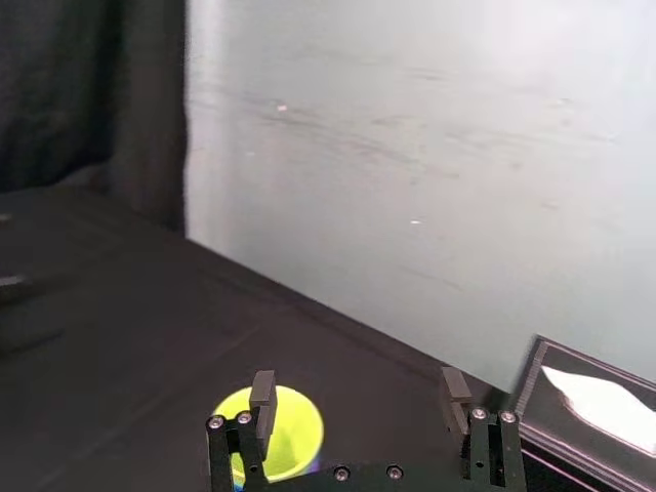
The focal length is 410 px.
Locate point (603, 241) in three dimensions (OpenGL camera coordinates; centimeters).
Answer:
(37.3, 1.5, -55.0)

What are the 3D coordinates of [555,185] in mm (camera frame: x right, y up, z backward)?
(313, 95, -562)

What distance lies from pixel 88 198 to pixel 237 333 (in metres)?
0.481

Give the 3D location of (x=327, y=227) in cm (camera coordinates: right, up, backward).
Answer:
(-0.9, 5.1, -81.6)

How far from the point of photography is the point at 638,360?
573 millimetres

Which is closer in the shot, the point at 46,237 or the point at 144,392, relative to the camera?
the point at 144,392

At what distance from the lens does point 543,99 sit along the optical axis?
0.539 m

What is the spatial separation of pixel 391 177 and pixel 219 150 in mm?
437

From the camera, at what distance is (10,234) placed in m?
0.591

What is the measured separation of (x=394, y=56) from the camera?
634 millimetres

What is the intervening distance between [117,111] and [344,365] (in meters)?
0.696

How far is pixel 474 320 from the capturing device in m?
0.697

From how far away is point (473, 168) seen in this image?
2.030 feet

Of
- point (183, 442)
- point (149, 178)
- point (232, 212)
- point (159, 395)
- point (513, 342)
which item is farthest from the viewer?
point (232, 212)

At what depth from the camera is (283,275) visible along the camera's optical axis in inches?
36.79

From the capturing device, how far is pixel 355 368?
42.9 centimetres

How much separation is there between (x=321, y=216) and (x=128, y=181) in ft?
1.377

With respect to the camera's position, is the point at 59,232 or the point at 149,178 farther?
the point at 149,178

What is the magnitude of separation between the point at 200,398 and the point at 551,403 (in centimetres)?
29.3

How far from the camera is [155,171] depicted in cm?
83.9

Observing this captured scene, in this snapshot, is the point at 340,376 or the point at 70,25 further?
the point at 70,25

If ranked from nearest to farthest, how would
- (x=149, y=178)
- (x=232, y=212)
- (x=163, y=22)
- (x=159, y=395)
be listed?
(x=159, y=395) < (x=163, y=22) < (x=149, y=178) < (x=232, y=212)

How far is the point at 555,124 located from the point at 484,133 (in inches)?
3.67
